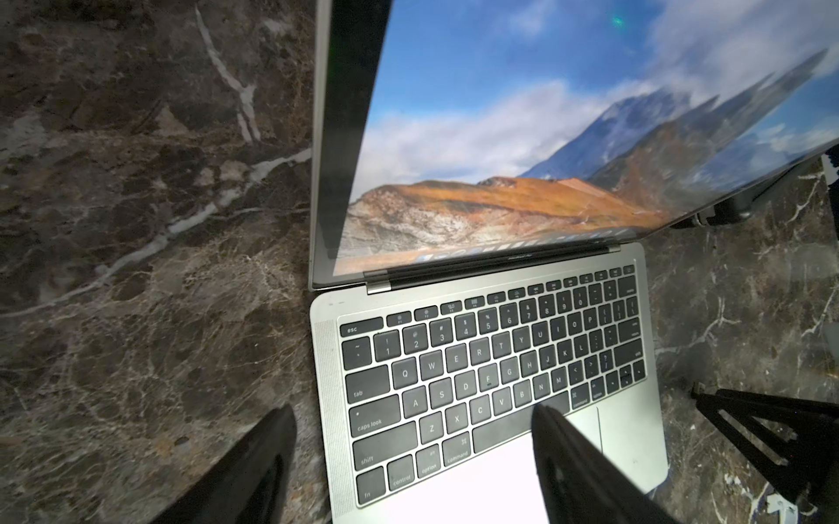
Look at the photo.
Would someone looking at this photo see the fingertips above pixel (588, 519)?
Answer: Yes.
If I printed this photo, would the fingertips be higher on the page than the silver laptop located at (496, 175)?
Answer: No.
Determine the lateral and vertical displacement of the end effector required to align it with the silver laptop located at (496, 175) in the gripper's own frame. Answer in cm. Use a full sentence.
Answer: Aiming the tool tip at the silver laptop located at (496, 175) without moving forward requires 3.1 centimeters right and 6.3 centimeters up.
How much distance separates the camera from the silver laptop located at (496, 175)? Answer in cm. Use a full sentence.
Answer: The camera is separated from the silver laptop located at (496, 175) by 10.9 centimeters.
